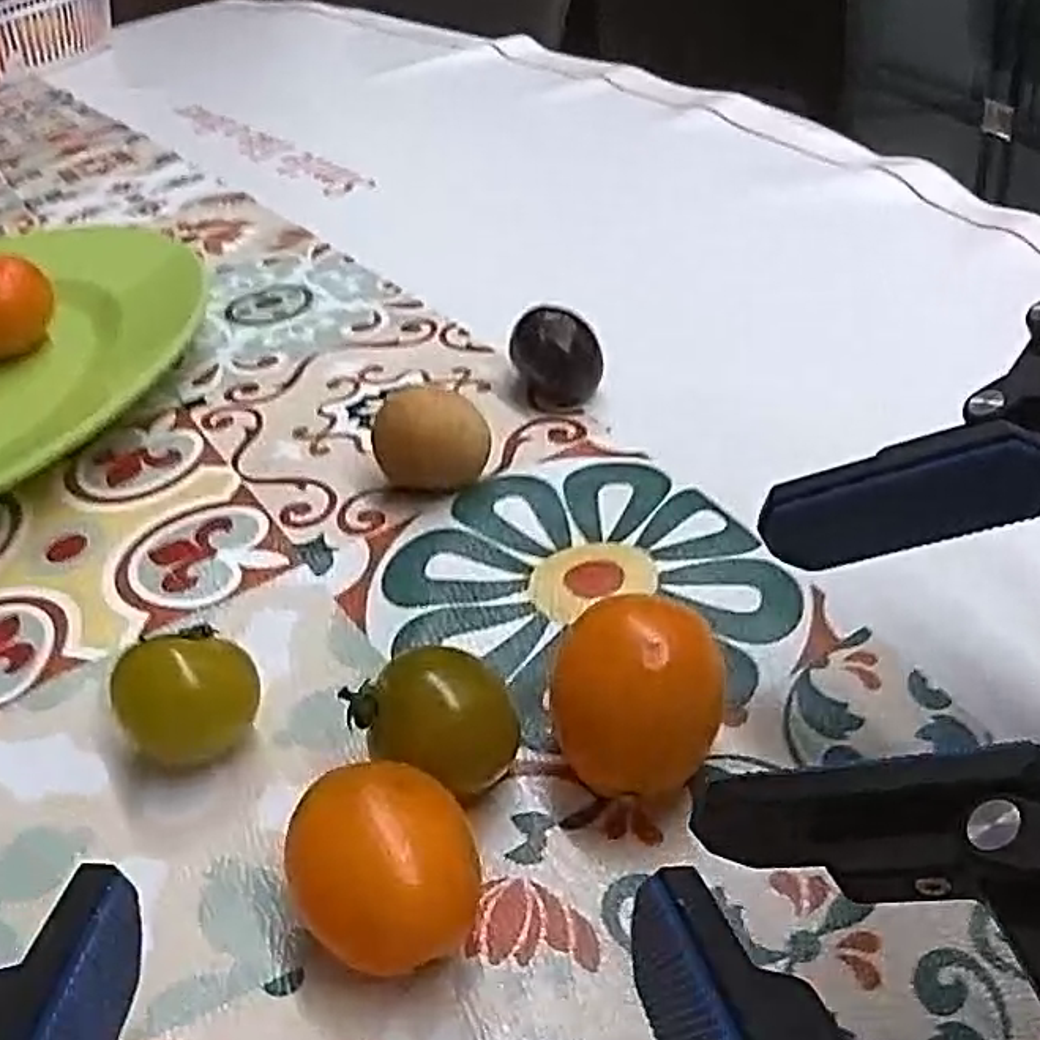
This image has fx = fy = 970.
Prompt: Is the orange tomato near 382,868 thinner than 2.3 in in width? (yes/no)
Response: yes

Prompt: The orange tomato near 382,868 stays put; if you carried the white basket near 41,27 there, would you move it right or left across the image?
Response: right

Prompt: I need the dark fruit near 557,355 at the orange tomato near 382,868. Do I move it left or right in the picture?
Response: left

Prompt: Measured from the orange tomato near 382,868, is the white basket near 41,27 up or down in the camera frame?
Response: up

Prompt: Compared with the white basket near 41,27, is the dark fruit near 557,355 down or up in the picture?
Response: down

